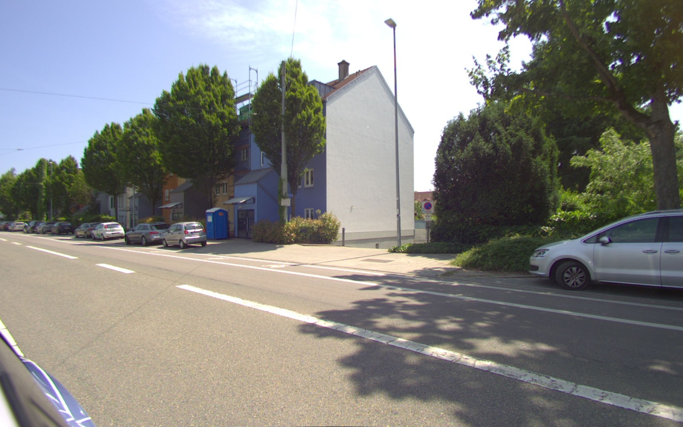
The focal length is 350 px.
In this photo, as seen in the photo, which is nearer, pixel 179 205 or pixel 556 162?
pixel 556 162

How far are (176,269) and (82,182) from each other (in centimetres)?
4624

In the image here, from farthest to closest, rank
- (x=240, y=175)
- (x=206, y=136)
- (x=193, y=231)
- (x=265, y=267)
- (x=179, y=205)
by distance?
(x=179, y=205), (x=240, y=175), (x=206, y=136), (x=193, y=231), (x=265, y=267)

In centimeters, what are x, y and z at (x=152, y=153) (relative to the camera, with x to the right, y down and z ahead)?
(-1784, -552, 3450)

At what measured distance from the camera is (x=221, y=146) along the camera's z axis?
26929mm

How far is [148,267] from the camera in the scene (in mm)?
11419

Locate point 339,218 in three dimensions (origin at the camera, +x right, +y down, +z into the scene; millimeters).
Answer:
(241, 436, 24711)

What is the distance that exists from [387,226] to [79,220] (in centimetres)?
4070

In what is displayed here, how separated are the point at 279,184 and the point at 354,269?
15852mm

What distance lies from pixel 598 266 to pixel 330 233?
16.8 metres

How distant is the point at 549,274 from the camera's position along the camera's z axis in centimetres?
803

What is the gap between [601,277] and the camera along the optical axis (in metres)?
7.41

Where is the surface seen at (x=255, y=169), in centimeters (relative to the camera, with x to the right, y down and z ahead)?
(-616, -323, 2727)

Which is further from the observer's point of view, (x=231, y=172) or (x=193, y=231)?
(x=231, y=172)

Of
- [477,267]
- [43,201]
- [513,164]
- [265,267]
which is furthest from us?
[43,201]

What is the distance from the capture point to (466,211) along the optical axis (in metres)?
16.6

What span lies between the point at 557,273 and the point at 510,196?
6.60 meters

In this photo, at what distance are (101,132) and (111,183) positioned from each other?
651 cm

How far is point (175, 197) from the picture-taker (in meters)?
33.4

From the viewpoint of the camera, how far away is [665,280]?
671cm

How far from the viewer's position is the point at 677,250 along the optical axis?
6560mm

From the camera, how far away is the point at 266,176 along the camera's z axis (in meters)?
25.4

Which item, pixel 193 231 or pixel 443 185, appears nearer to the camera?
pixel 443 185
